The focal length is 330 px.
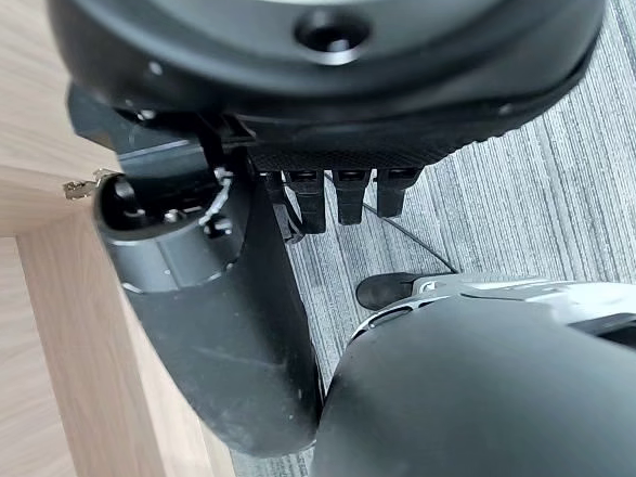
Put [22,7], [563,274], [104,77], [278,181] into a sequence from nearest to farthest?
[104,77], [278,181], [22,7], [563,274]

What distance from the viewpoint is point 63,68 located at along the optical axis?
0.30 metres

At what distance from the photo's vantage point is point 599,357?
0.258 feet

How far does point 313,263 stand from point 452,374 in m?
0.54

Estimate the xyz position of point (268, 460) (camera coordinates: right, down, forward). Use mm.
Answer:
(-98, 435, 622)

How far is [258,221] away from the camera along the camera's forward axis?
6.5 cm

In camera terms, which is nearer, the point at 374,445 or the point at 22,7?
the point at 374,445

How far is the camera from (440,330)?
99 mm

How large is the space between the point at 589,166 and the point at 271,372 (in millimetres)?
654

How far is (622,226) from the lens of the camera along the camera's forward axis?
518mm

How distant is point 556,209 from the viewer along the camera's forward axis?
0.54m

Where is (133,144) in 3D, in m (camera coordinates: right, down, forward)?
(-0.031, -0.016, 0.056)

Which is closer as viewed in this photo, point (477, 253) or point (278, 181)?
point (278, 181)

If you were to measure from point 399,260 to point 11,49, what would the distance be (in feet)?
1.78

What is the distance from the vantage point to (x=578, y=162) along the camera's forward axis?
0.53 meters

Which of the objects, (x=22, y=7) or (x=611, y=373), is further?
(x=22, y=7)

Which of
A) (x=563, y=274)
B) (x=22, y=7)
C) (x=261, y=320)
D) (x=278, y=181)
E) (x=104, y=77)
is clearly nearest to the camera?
(x=104, y=77)

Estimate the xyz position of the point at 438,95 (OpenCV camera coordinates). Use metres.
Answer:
(0.018, -0.021, 0.050)

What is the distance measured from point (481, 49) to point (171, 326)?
6.9 cm

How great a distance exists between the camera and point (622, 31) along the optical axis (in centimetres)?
52.1

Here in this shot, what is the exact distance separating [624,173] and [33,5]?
2.471 ft

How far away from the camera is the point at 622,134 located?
1.707ft

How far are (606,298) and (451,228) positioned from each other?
1.533ft
